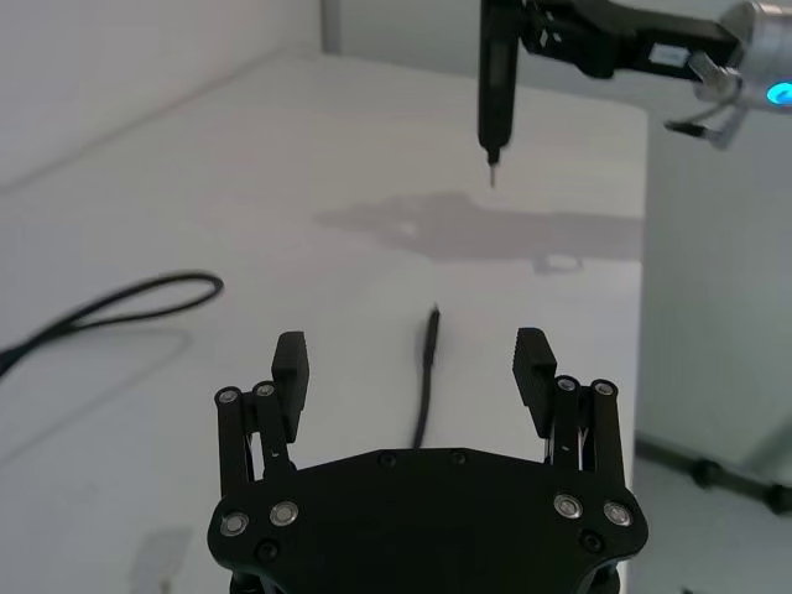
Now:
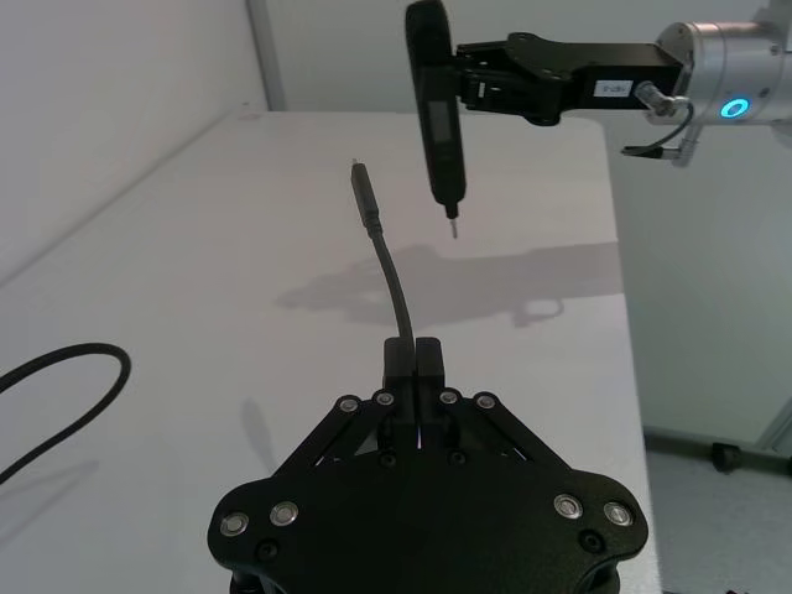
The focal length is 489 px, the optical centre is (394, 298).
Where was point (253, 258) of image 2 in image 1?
[294, 179]
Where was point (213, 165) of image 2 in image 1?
[265, 94]
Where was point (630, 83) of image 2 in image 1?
[686, 53]
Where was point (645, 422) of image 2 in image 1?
[637, 424]
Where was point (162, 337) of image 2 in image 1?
[202, 232]
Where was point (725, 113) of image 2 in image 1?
[772, 97]
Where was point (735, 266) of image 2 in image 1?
[753, 283]
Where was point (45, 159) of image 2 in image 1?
[111, 57]
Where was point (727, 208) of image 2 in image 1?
[756, 223]
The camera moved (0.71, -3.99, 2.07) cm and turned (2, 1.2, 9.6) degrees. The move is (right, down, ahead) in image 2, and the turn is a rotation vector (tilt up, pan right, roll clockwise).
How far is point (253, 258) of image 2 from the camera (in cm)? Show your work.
Match in image 1: (294, 179)
Lens distortion: small
With the camera's turn undone = (294, 179) rotated by (-2, -1.2, -9.6) degrees = (267, 215)
Shift in y = 215 - 258 = -43 px
Pixels from centre = 215 - 298 = -83 px
Depth = (focal length × move down - pixels from centre × move ahead) / shift = (489 × (-3.99) - (-83) × 2.07) / (-43) = (-1951.11 - (-171.81)) / (-43) = -1779.3 / (-43) = 41.4 cm
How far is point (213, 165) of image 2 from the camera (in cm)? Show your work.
Match in image 1: (265, 94)
Lens distortion: small
With the camera's turn undone = (265, 94) rotated by (-2, -1.2, -9.6) degrees = (225, 137)
Shift in y = 137 - 165 = -28 px
Pixels from centre = 137 - 298 = -161 px
Depth = (focal length × move down - pixels from centre × move ahead) / shift = (489 × (-3.99) - (-161) × 2.07) / (-28) = (-1951.11 - (-333.27)) / (-28) = -1617.84 / (-28) = 57.8 cm
